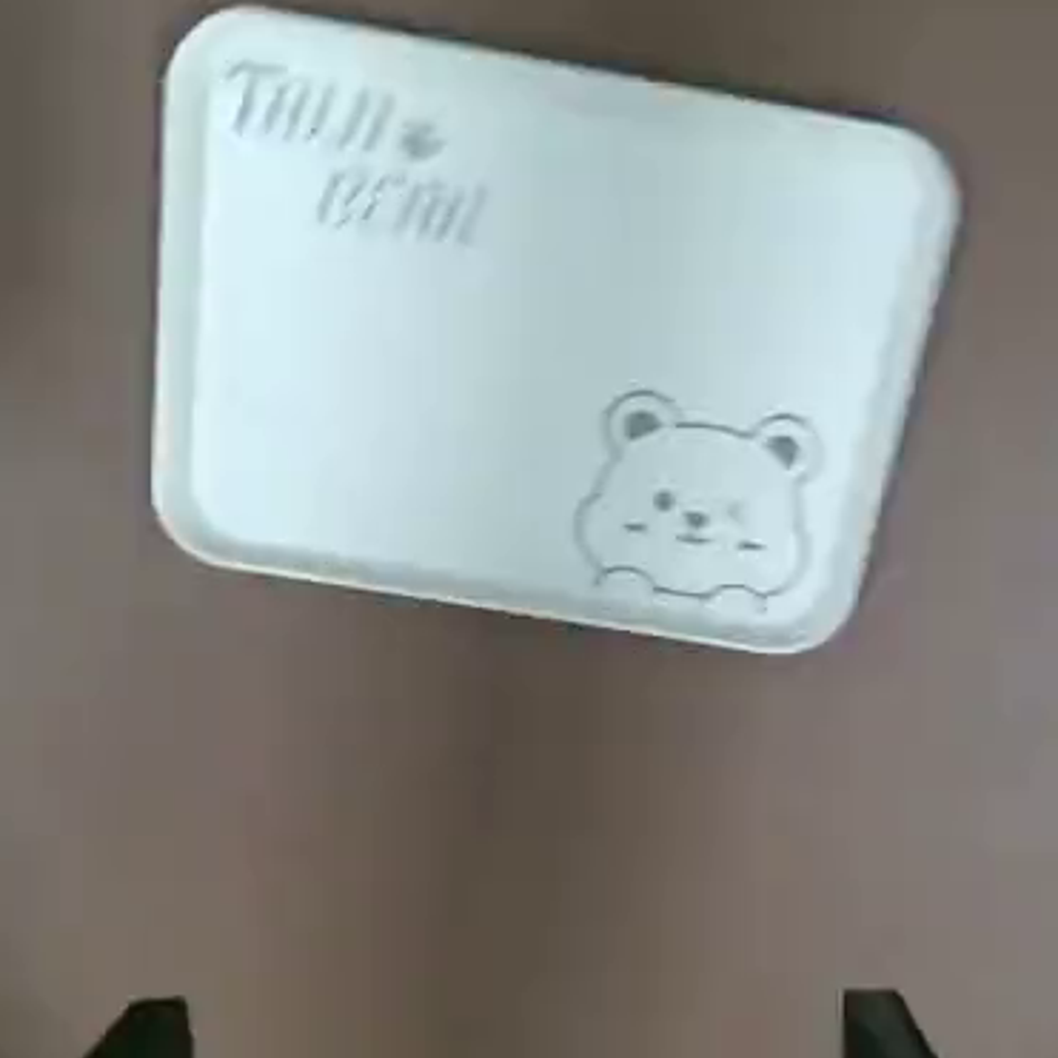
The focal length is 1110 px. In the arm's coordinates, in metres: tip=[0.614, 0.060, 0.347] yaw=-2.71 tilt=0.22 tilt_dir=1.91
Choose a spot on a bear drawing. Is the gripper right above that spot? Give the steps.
Bear drawing: pixel (688, 514)
Where the gripper would land: (586, 478)
Error right in the picture ~ 0.045 m
Error up in the picture ~ -0.017 m
Picture right, in the arm's axes = (cos(yaw), sin(yaw)) = (cos(-2.71), sin(-2.71)) = (-0.908, -0.418)
Picture up, in the arm's axes = (-sin(yaw), cos(yaw)) = (0.418, -0.908)
Move = error right * picture right + error up * picture up = 0.045 * (-0.908, -0.418) + (-0.017) * (0.418, -0.908) = (-0.048, -0.003) m
Goal = tip + move = (0.614, 0.060) + (-0.048, -0.003) = (0.566, 0.057) m
Length of the move = sqrt((-0.048)**2 + (-0.003)**2) = 0.048 m
Lined up (within 0.02 m)? 0.048 >= 0.02, so no
